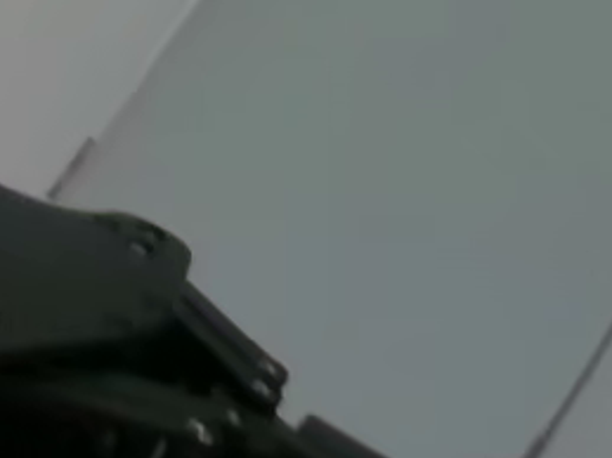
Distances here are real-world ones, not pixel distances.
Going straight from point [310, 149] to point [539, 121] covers 13.8 centimeters.
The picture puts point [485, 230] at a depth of 66.2 centimeters.
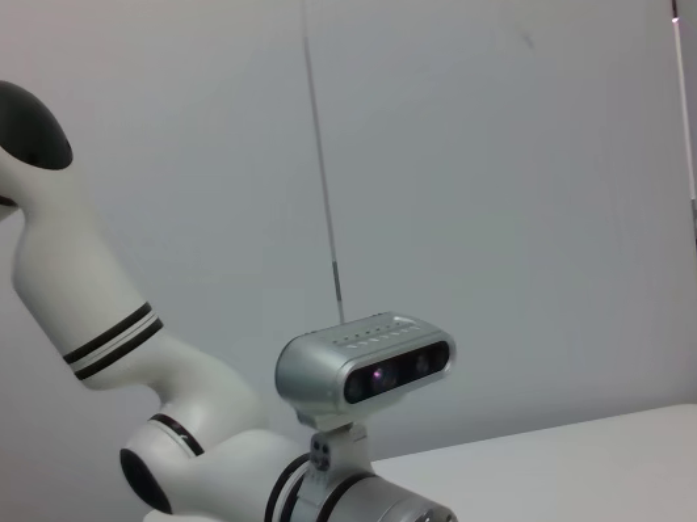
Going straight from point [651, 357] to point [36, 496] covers 73.4 centimeters.
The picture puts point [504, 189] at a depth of 93.7 centimeters.
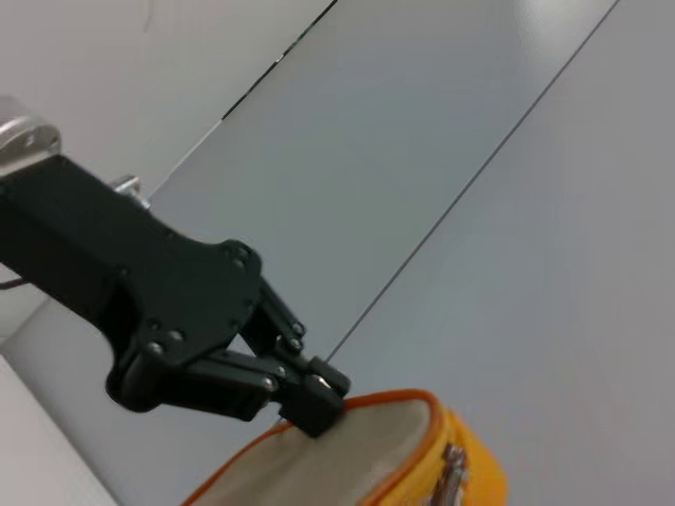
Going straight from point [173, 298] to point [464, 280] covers 44.0 centimeters.
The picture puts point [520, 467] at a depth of 50.8 centimeters.
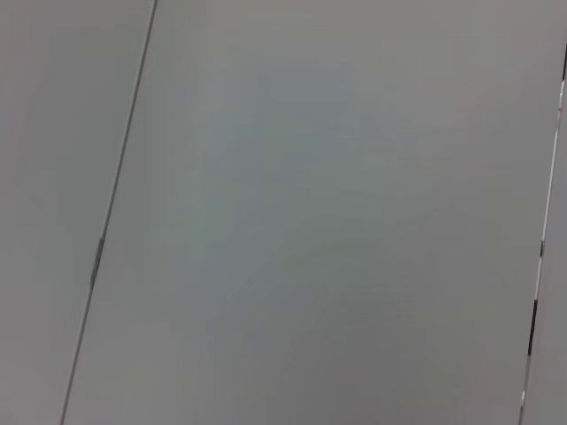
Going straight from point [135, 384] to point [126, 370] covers 1.7 centimeters.
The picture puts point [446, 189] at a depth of 45.5 centimeters.
